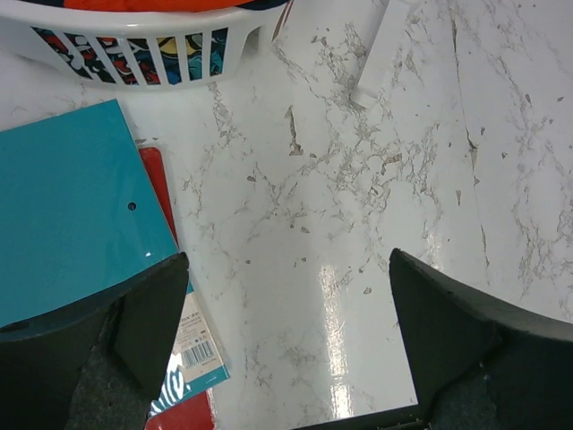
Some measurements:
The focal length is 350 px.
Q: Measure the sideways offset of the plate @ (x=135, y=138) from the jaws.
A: not in the image
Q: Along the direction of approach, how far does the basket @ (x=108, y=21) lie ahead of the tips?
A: about 171mm
